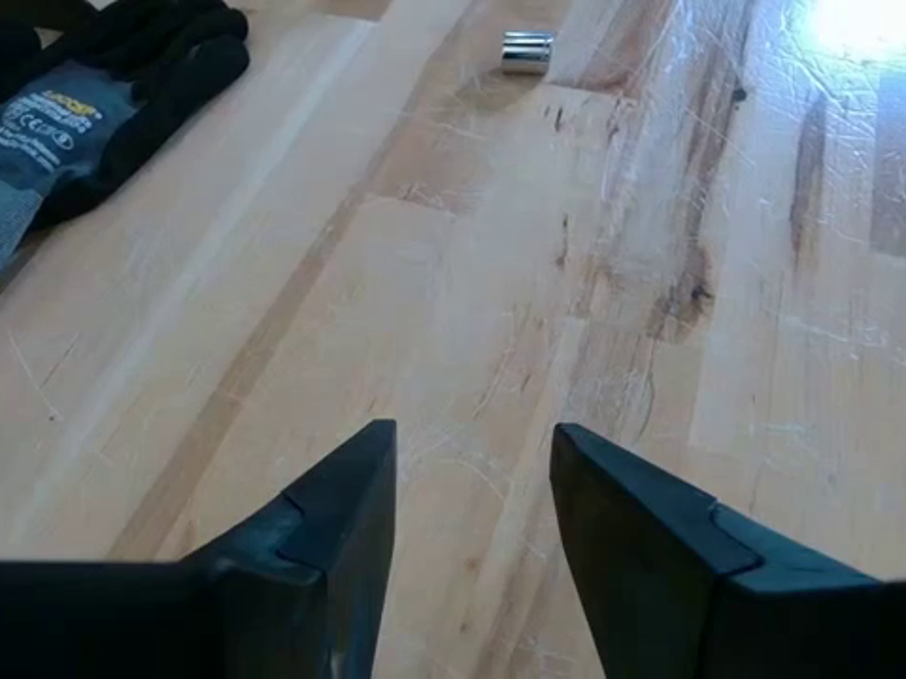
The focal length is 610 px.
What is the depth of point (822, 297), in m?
0.199
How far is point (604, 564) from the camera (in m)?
0.081
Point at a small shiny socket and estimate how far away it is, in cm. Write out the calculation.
Location: (529, 46)
Edge pixels: (502, 51), (551, 54)
Size in the image = sqrt((551 - 502)**2 + (54 - 51)**2) = 49 px
Actual size ~ 2.1 cm
Distance = focal length * actual size / size in the image = 610 * 2.1 / 49 = 26.1 cm
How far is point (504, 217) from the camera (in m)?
0.230
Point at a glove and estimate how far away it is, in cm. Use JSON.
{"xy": [12, 163], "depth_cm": 24.3}
